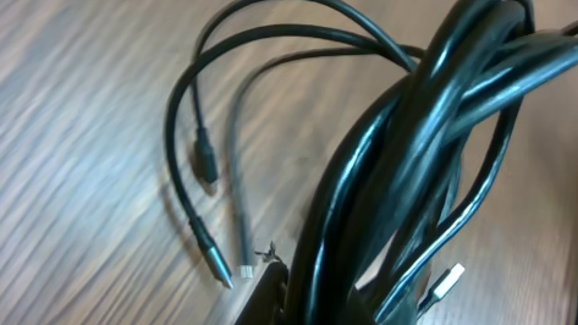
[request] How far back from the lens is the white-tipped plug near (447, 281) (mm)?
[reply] 306 mm or so.
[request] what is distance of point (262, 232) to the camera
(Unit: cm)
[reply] Depth: 26.4 cm.
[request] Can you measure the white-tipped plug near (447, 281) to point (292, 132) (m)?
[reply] It comes to 0.168 m.
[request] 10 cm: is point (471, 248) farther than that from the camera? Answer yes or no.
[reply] Yes
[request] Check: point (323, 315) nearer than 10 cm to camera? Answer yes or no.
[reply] Yes
